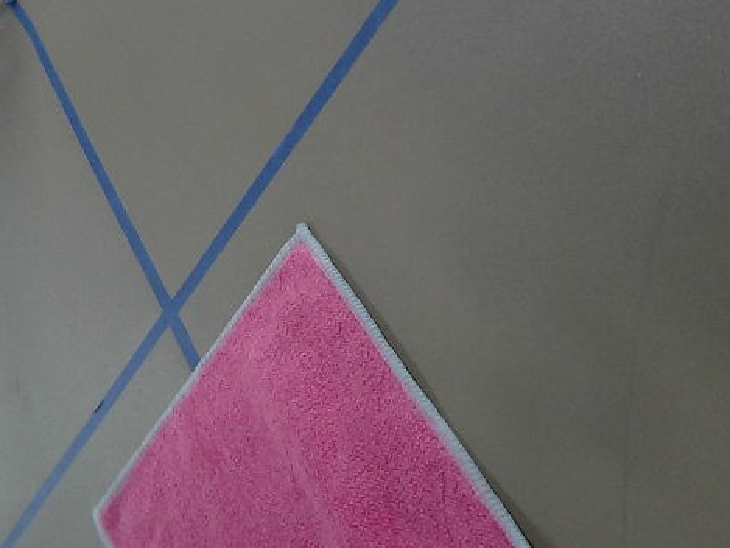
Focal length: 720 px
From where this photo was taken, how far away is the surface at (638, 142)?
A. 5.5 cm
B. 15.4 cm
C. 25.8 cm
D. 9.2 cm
C
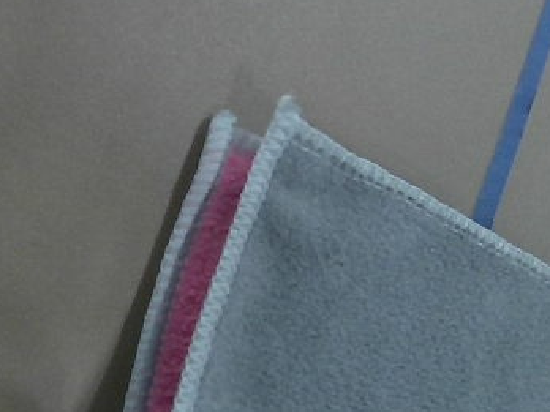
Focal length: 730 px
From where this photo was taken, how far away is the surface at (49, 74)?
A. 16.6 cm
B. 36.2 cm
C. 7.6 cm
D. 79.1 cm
A
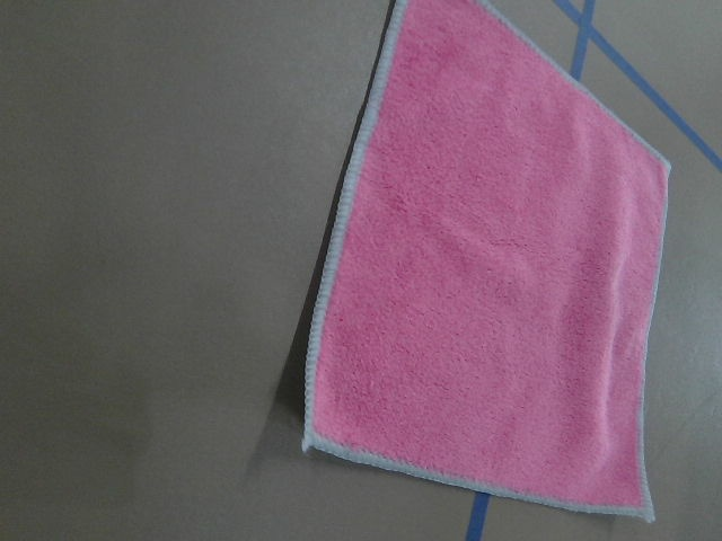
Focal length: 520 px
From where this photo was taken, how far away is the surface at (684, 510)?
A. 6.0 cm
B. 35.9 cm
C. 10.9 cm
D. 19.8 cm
B
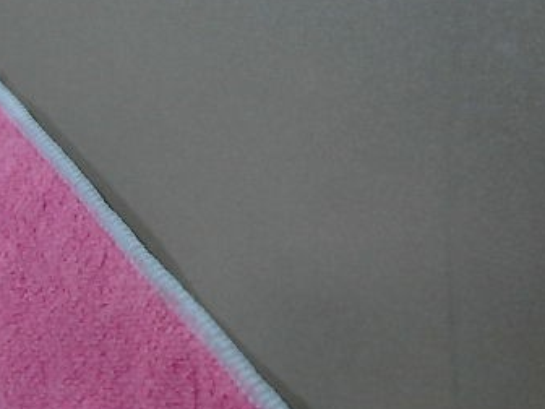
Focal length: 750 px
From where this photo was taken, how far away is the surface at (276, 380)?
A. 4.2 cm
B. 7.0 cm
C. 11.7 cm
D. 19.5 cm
D
